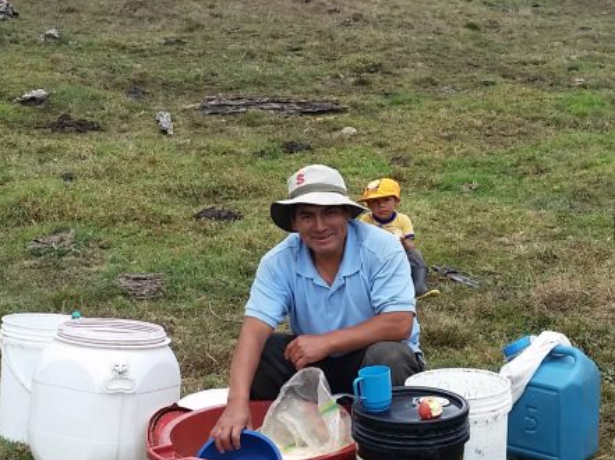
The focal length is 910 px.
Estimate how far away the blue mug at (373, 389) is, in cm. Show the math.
Edge pixels: (373, 365), (373, 413)
True span ≈ 15.7 cm
Span in the image = 413 − 365 = 48 px
Distance from the camera = focal length × true span ÷ span in the image = 910 × 15.7 ÷ 48 = 297.6 cm
